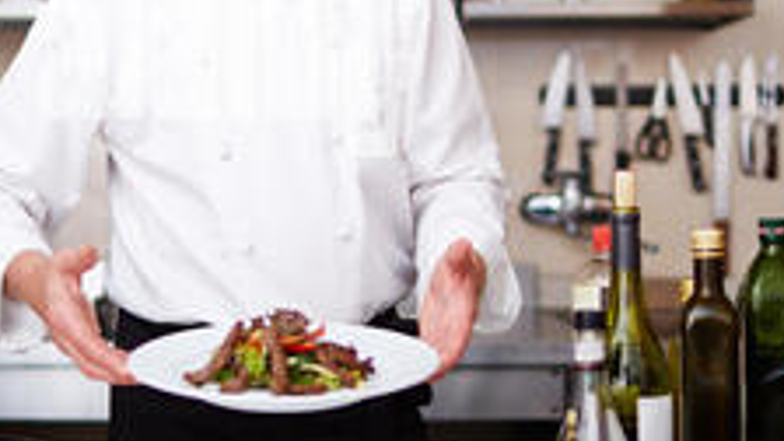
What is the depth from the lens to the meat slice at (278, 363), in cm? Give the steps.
Edges: (272, 324), (281, 394)
True size across the view: about 7.1 cm
Size in the image = sqrt((281 - 272)^2 + (394 - 324)^2) = 71 px
Focal length: about 1300 px
Depth = focal length * true size / size in the image = 1300 * 7.1 / 71 = 130.0 cm
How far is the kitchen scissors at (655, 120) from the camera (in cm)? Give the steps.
Edges: (658, 78), (658, 164)
True size across the view: about 20.5 cm
Size in the image = 164 - 78 = 86 px
Depth = focal length * true size / size in the image = 1300 * 20.5 / 86 = 309.9 cm
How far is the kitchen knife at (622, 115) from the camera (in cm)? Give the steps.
Edges: (624, 60), (623, 170)
True size across the view: about 26.5 cm
Size in the image = sqrt((624 - 623)^2 + (170 - 60)^2) = 110 px
Depth = focal length * true size / size in the image = 1300 * 26.5 / 110 = 313.2 cm
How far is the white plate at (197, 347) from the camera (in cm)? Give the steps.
Edges: (130, 372), (438, 366)
True size across the view: about 32.1 cm
Size in the image = sqrt((438 - 130)^2 + (372 - 366)^2) = 308 px
Depth = focal length * true size / size in the image = 1300 * 32.1 / 308 = 135.5 cm
